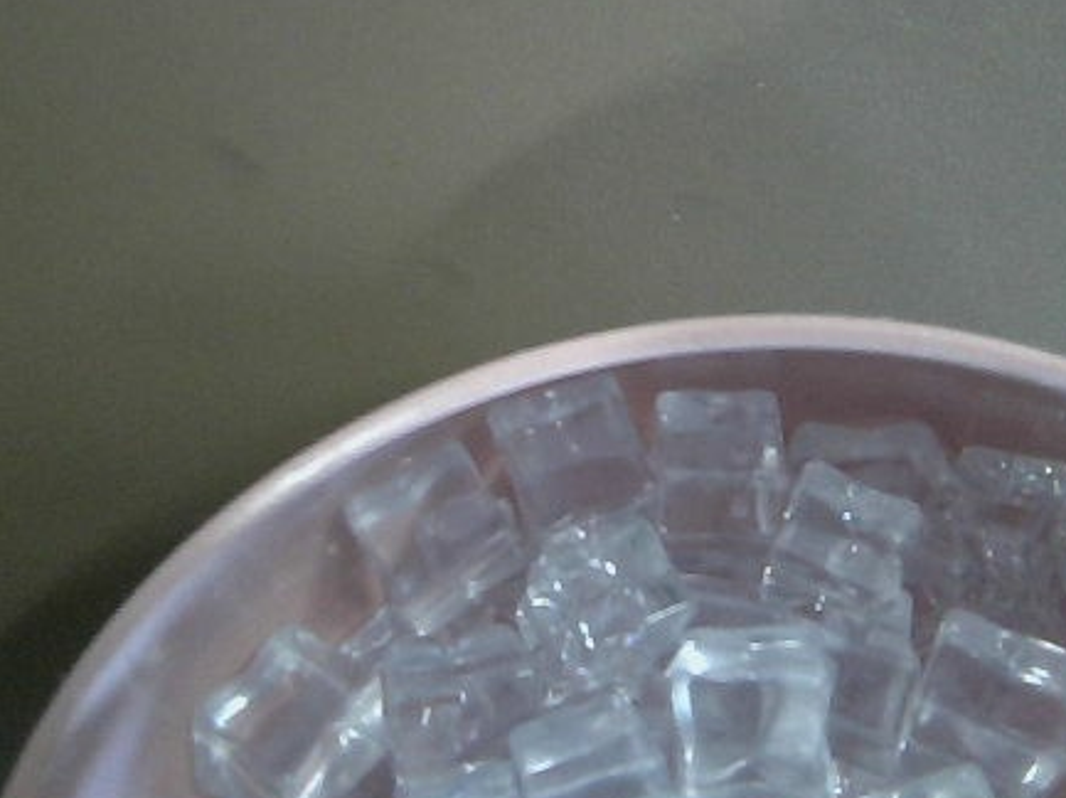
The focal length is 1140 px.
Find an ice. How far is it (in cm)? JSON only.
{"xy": [441, 540], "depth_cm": 18.1}
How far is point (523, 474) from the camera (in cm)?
18.0
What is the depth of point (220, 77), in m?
0.222
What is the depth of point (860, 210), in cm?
22.2
